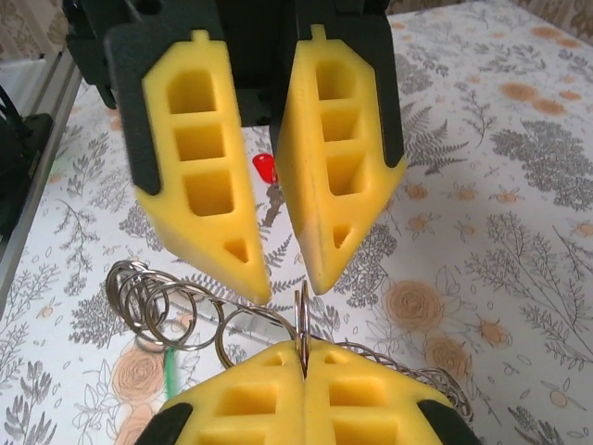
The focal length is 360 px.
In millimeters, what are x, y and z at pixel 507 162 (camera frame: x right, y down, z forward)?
(204, -58, 352)

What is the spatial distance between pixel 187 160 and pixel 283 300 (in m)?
0.196

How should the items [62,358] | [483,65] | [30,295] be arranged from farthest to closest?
[483,65]
[30,295]
[62,358]

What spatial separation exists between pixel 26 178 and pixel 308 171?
0.413 metres

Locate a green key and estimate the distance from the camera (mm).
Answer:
[171,364], 246 mm

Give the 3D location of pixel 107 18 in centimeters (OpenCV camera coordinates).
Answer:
(-5.0, -5.3, 9.3)

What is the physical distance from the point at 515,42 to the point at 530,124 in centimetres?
20.6

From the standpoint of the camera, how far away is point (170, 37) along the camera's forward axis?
8.2 centimetres

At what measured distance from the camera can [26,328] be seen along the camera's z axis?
10.68 inches

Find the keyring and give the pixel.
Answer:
(303, 316)

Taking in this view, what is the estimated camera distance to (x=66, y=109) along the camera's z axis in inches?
18.87

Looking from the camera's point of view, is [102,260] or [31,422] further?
[102,260]

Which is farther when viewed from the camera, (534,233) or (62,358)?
(534,233)

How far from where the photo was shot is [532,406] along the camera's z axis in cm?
21.4

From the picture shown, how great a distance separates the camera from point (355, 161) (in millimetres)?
94

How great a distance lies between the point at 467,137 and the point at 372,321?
23.9 cm

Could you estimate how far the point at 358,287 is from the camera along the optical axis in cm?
27.4

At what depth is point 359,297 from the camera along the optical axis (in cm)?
26.9

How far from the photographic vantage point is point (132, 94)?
0.259 ft
